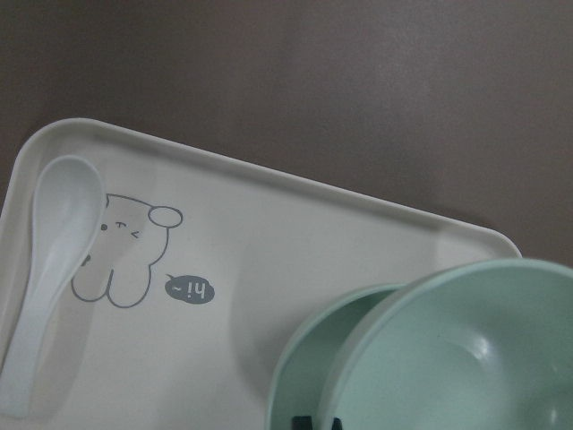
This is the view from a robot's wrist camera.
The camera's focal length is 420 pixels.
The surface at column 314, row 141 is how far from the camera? I'd estimate 25.2cm.
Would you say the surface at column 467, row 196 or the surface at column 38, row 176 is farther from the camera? It would be the surface at column 467, row 196.
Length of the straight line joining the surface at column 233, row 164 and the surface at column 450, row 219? approx 13.8cm
